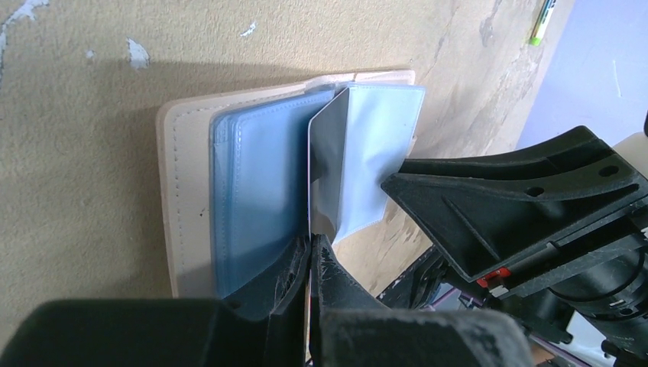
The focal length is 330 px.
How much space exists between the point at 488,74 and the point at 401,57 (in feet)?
0.568

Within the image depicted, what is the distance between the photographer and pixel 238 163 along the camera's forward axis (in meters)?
0.124

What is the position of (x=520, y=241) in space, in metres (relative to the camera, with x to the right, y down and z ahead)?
(0.108, 0.031, 0.183)

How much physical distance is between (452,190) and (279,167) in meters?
0.104

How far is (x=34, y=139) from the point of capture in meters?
0.078

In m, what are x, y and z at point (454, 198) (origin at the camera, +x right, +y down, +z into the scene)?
(0.073, 0.007, 0.191)

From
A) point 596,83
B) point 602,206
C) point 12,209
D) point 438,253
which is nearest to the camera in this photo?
point 12,209

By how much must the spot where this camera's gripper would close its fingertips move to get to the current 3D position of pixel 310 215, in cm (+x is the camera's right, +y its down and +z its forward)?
(-0.2, -0.9, 2.7)

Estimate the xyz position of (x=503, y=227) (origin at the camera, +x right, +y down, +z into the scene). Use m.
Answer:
(0.100, 0.023, 0.187)

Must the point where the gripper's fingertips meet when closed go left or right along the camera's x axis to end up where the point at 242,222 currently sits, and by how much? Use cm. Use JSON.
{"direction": "left", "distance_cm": 2.8}

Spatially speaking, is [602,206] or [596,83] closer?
[602,206]

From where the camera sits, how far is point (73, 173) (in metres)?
0.086

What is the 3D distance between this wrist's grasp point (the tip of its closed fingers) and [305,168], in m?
0.035

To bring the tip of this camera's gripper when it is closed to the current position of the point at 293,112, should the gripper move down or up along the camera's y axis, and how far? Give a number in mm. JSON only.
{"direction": "up", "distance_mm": 56}

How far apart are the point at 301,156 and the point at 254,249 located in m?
0.048

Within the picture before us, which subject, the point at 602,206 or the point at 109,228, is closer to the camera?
the point at 109,228

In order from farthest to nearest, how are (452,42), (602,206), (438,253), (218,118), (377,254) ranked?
1. (438,253)
2. (377,254)
3. (452,42)
4. (602,206)
5. (218,118)

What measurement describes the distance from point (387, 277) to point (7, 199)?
0.297m

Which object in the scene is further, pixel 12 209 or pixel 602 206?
pixel 602 206

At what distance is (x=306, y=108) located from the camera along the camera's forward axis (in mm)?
140

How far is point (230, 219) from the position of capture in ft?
0.432

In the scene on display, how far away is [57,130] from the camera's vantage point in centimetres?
8.0

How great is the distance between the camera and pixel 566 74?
535 millimetres

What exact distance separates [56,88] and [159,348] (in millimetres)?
78

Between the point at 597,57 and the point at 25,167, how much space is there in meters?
0.678

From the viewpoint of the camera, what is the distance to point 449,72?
9.60 inches

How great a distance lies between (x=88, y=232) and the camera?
0.095 meters
